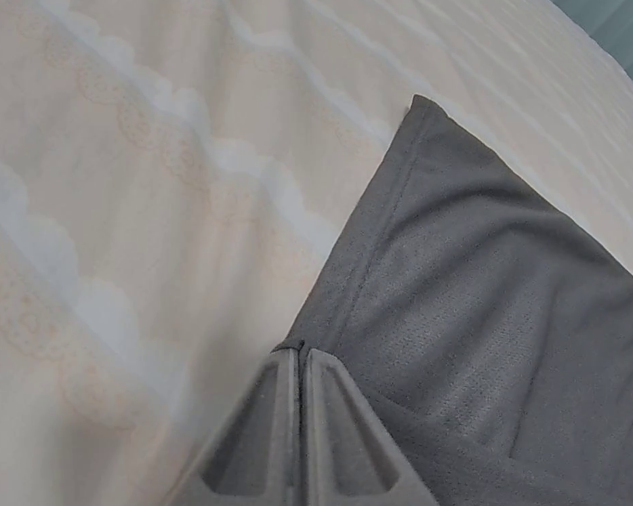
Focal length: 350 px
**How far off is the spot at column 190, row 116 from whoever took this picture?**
13.5 cm

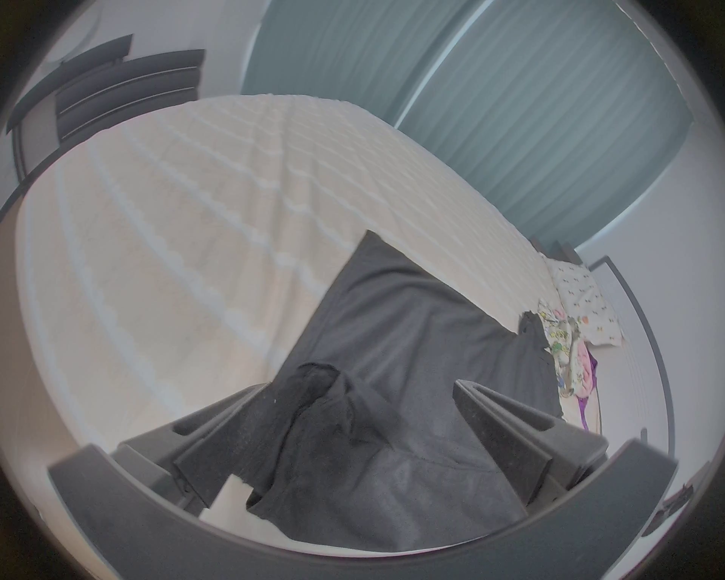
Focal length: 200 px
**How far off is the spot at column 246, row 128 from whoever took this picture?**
29.3 cm

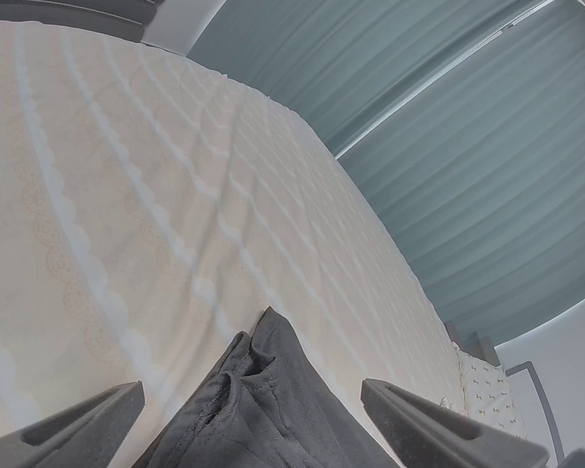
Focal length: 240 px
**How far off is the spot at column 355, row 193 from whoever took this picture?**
107.9 cm

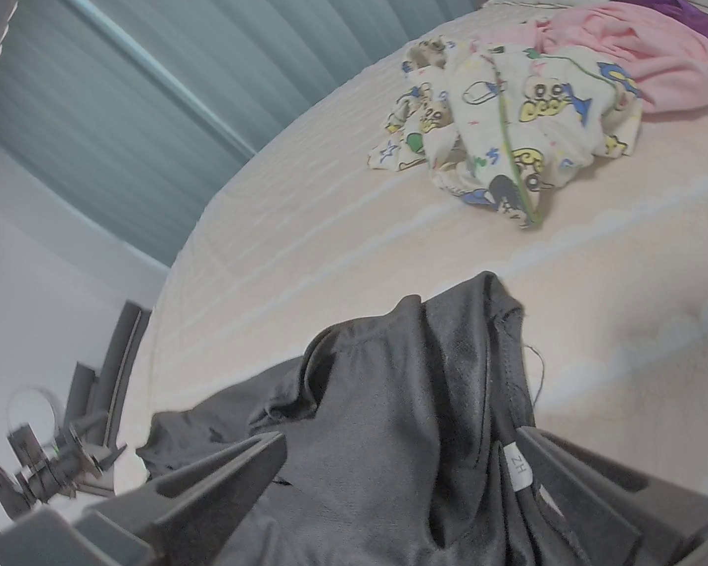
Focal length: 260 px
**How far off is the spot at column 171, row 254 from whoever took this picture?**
213.2 cm

